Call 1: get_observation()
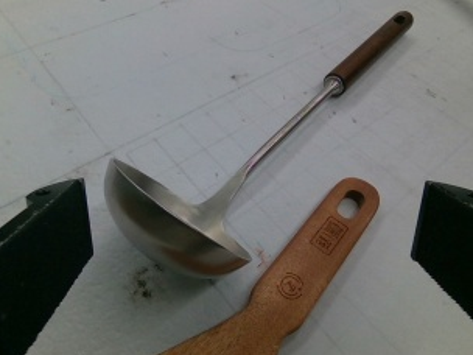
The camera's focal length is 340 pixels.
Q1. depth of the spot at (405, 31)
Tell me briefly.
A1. Depth: 28.4 cm.

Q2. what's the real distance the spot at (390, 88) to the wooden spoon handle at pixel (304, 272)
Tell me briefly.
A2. My estimate is 17.0 cm.

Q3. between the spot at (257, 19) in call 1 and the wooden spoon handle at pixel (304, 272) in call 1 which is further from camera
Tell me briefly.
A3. The spot at (257, 19) in call 1, by depth.

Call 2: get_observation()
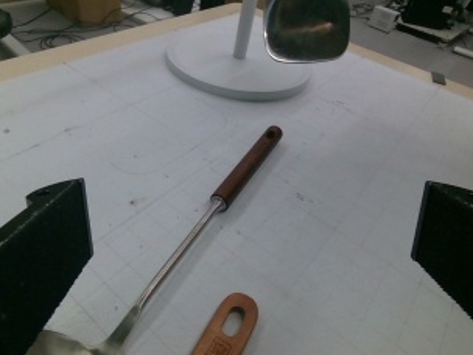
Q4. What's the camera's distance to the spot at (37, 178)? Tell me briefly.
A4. 27.4 cm.

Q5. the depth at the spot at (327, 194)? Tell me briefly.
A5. That's 31.7 cm.

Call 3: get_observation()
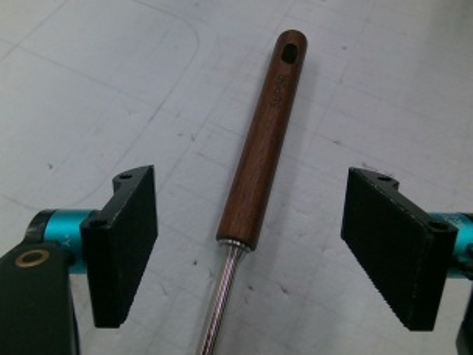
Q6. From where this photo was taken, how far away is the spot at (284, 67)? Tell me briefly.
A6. It's 17.4 cm away.

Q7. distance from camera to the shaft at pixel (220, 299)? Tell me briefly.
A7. Maybe 13.7 cm.

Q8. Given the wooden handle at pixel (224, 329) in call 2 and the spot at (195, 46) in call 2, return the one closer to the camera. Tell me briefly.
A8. I'd say the wooden handle at pixel (224, 329) in call 2.

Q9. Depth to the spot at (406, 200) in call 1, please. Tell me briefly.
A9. It's 19.7 cm away.

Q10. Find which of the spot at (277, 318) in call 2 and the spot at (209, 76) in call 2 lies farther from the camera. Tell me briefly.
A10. The spot at (209, 76) in call 2 is further.

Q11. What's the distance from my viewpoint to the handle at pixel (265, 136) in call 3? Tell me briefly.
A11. The camera is 15.6 cm from the handle at pixel (265, 136) in call 3.

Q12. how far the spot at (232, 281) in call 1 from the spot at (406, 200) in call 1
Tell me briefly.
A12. Around 11.1 cm.

